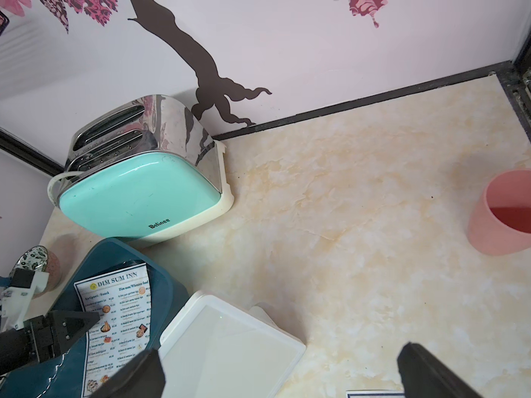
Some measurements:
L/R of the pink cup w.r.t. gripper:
right
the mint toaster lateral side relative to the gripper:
left
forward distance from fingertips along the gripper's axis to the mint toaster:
0.329 metres
